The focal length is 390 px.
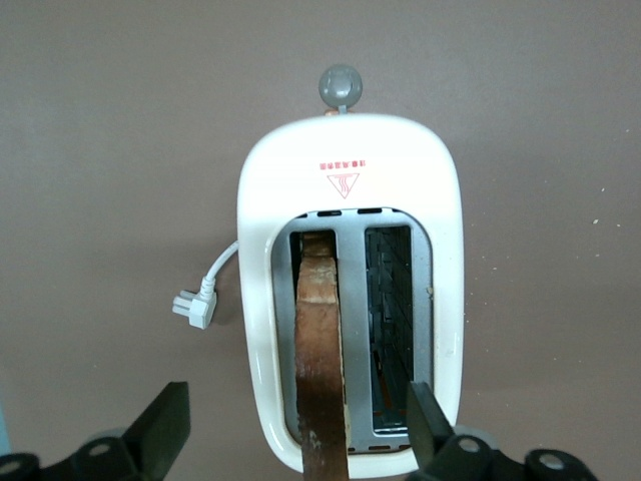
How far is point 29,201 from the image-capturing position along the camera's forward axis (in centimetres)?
37.7

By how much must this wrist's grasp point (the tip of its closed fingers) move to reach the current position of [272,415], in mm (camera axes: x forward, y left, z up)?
(71, 21, -41)

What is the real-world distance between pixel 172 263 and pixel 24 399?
231 mm

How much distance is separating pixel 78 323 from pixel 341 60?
0.370 meters

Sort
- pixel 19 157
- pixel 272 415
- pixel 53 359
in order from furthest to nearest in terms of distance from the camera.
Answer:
pixel 53 359 > pixel 19 157 > pixel 272 415

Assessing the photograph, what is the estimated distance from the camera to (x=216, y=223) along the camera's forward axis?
377 millimetres

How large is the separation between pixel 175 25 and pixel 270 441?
0.351m

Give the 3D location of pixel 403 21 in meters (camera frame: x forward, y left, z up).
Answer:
(0.341, -0.070, 0.198)

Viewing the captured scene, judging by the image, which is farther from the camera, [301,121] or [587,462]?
[587,462]

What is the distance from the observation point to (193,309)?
0.363m

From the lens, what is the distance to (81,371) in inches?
16.11

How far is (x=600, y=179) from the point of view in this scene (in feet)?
1.187

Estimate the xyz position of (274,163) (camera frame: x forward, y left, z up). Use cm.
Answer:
(20.7, 2.6, 4.3)

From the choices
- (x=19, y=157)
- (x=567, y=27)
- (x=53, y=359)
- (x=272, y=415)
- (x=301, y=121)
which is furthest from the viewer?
(x=53, y=359)

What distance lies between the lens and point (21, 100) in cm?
36.0

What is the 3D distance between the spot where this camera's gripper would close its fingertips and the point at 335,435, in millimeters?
23

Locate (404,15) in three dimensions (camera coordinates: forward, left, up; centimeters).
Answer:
(34.0, -7.1, 20.3)

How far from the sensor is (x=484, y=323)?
390 mm

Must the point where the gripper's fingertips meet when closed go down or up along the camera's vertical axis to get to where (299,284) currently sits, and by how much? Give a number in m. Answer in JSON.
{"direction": "up", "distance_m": 0.044}

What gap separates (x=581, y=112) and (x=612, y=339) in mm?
227

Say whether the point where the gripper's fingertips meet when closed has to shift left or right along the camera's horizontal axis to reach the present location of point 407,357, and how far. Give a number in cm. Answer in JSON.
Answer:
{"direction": "right", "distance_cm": 6.0}

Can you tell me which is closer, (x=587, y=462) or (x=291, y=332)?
(x=291, y=332)

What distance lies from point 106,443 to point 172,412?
2.9 cm

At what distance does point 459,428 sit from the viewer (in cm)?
37.7

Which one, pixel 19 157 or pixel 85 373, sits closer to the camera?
pixel 19 157

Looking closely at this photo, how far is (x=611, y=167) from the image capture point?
36.0cm

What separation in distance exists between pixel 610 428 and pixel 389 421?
32.1 cm
